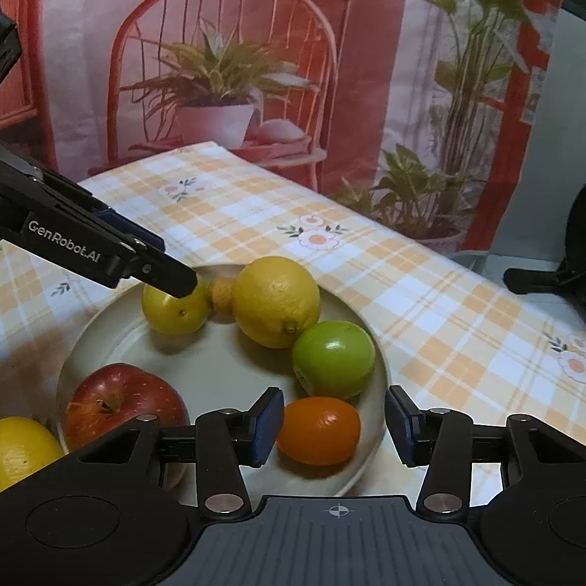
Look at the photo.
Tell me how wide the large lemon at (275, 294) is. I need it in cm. 5.4 centimeters
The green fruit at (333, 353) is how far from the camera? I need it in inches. 7.7 inches
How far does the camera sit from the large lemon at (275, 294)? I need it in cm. 21.1 centimeters
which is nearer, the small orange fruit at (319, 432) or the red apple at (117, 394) the red apple
